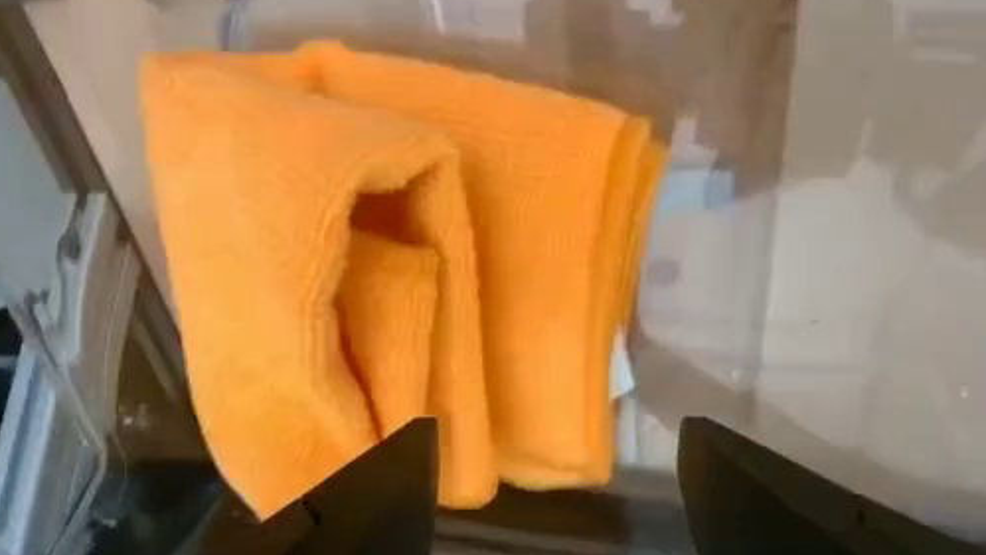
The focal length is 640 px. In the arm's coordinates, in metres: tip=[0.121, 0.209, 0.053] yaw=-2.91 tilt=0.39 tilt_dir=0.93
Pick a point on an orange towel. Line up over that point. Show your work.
Orange towel: at (402, 198)
Going straight down, the gripper lands at: (613, 327)
Gap right in the image ≈ -0.043 m
Gap up in the image ≈ 0.028 m
Image right, in the arm's axes = (cos(yaw), sin(yaw)) = (cos(-2.91), sin(-2.91)) = (-0.973, -0.230)
Image up, in the arm's axes = (-sin(yaw), cos(yaw)) = (0.230, -0.973)
Move = gap right × image right + gap up × image up = -0.043 × (-0.973, -0.230) + 0.028 × (0.230, -0.973) = (0.048, -0.017) m
Goal = tip + move = (0.121, 0.209) + (0.048, -0.017) = (0.169, 0.192) m
Distance to move = √(0.048² + (-0.017)²) = 0.051 m
Lined up to begin with (within 0.02 m)? 0.051 ≥ 0.02, so no
